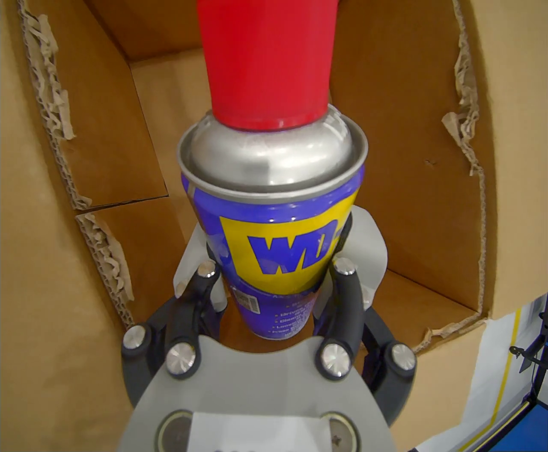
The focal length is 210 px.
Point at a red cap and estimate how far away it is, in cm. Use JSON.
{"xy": [267, 52], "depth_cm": 4.4}
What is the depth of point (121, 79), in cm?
16.9
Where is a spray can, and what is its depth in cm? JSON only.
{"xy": [272, 164], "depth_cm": 5.6}
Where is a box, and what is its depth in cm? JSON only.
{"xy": [444, 91], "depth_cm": 12.5}
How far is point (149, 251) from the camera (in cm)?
13.8
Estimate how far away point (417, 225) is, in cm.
18.1
